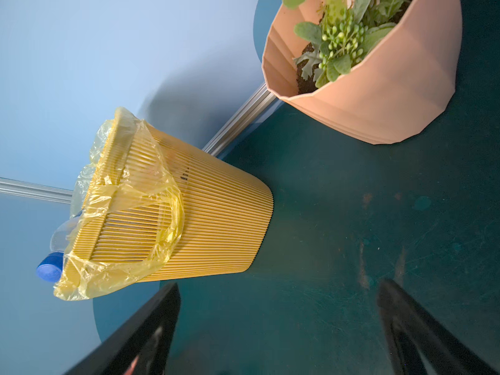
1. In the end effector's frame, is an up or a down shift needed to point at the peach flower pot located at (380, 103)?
up
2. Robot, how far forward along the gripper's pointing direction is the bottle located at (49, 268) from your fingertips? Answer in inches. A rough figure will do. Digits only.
5
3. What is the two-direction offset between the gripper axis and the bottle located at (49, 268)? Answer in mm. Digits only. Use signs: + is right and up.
[-263, -123]
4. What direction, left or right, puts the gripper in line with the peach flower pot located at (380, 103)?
right
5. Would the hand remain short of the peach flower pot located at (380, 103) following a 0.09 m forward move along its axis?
yes
